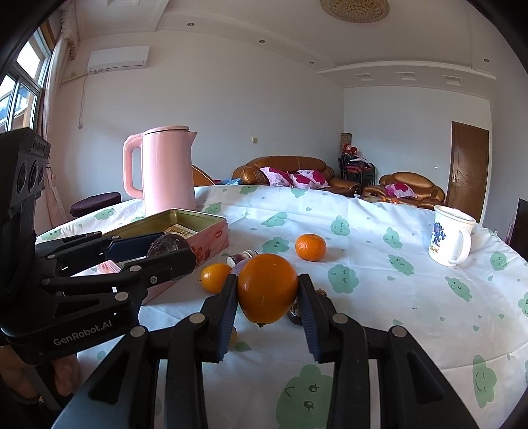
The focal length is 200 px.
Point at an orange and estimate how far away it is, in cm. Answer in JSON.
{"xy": [267, 287], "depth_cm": 10.1}
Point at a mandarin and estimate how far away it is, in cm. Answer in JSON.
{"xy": [310, 247], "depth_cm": 29.1}
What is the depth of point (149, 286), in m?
0.103
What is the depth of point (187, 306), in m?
0.198
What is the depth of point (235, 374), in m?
0.126
